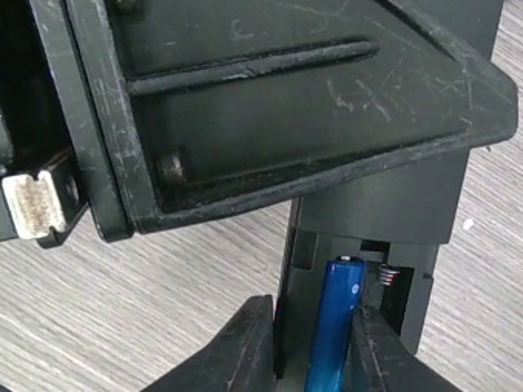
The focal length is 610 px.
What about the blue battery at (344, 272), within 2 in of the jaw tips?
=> yep
